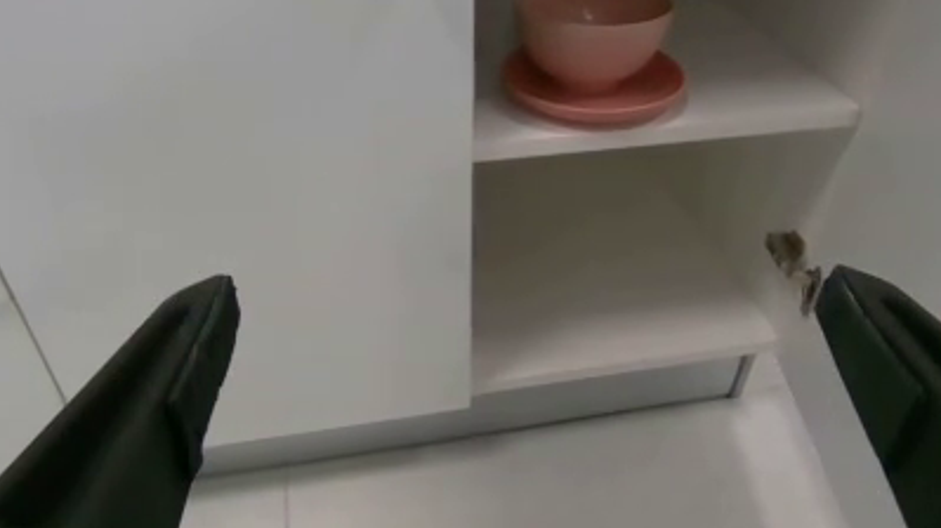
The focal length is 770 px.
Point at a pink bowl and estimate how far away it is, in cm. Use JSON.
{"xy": [578, 3], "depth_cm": 75.9}
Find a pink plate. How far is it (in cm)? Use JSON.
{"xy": [647, 95], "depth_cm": 69.7}
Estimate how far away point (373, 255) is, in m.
0.690
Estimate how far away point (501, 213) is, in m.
1.045
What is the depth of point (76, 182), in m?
0.586
